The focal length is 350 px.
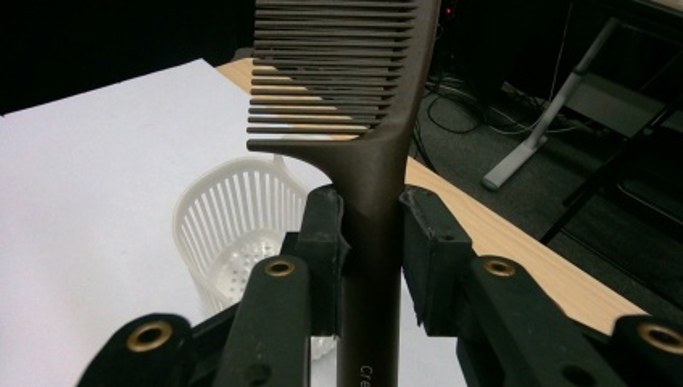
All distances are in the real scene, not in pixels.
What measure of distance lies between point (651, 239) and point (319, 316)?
1686 mm

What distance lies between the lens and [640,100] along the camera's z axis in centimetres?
118.8

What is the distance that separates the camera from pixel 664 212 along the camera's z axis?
0.814 metres

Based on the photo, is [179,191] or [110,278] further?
[179,191]

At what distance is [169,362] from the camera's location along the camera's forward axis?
52 millimetres

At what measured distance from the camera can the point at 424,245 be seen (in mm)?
77

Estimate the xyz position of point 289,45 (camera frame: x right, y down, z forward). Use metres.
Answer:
(-0.014, -0.039, 0.094)

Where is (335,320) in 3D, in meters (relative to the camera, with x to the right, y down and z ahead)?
(-0.001, 0.028, 0.078)

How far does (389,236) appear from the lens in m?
0.094

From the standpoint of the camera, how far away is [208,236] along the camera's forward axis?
26.7 centimetres

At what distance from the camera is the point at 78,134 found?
38.5 centimetres

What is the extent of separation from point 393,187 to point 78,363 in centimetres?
27.0

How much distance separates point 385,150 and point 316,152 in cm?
1.8

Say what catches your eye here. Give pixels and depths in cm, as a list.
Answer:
- comb [366, 121]: 9.5 cm

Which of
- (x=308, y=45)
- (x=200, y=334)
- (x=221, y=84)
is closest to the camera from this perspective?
(x=200, y=334)

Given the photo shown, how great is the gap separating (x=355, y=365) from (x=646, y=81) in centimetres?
156.2

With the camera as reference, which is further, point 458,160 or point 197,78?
point 458,160

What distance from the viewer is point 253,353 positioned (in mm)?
50
